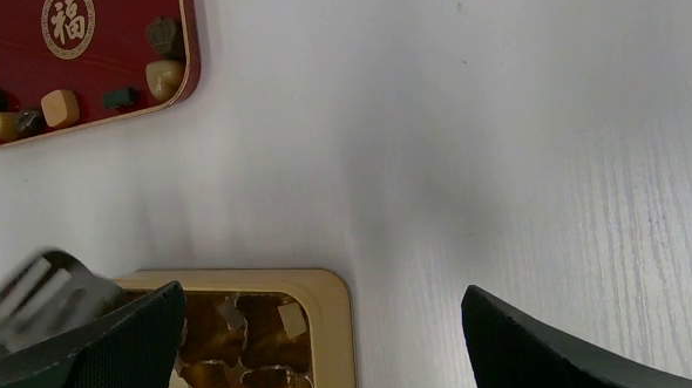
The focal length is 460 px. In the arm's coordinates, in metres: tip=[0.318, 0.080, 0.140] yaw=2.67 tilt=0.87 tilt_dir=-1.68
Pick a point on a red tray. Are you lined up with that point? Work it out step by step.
Red tray: pixel (4, 49)
Where the gripper would land, going straight down: (410, 255)
Error right in the picture: about -0.332 m
Error up in the picture: about 0.153 m
Picture right, in the arm's axes = (cos(yaw), sin(yaw)) = (cos(2.67), sin(2.67)) = (-0.891, 0.454)
Picture up, in the arm's axes = (-sin(yaw), cos(yaw)) = (-0.454, -0.891)
Move = error right * picture right + error up * picture up = -0.332 * (-0.891, 0.454) + 0.153 * (-0.454, -0.891) = (0.226, -0.287) m
Goal = tip + move = (0.318, 0.080) + (0.226, -0.287) = (0.544, -0.207) m
Length of the move = sqrt(0.226^2 + (-0.287)^2) = 0.365 m
Lined up (within 0.02 m)? 0.365 >= 0.02, so no
